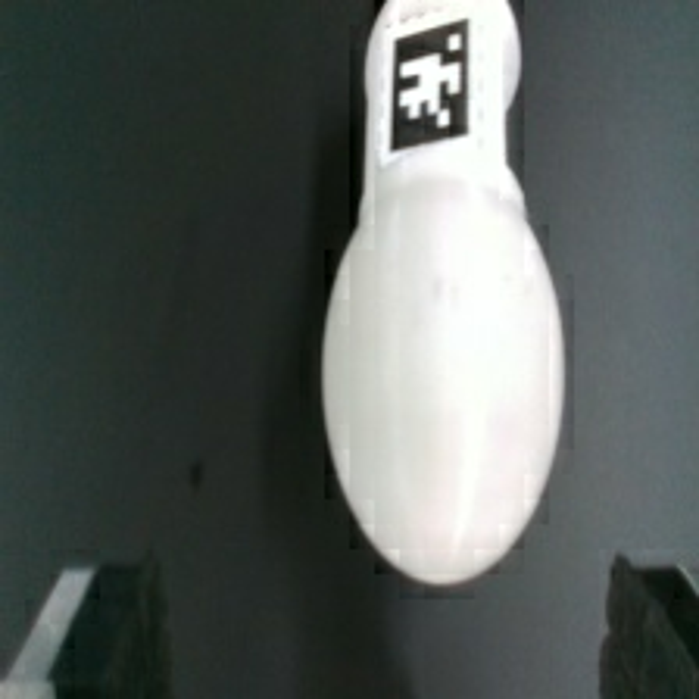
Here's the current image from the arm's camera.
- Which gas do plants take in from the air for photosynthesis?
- Carbon dioxide
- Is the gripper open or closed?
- It is open.
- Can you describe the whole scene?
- A glossy white object with a wide, egg-shaped end and a narrower neck is on a plain dark grey surface. A square black-and-white marker is stuck to its neck. Parts of a dark gripper can be seen in the two bottom corners.
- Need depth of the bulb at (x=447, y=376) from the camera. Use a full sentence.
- In camera coordinates, the bulb at (x=447, y=376) has a depth of 10.7 cm.
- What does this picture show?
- A smooth white object with a rounded, bulb-like end and a black-and-white square marker lies on a dark surface, seen from above a gripper.
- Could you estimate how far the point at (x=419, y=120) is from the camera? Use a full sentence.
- The range from the camera to the point at (x=419, y=120) is 12.8 cm.
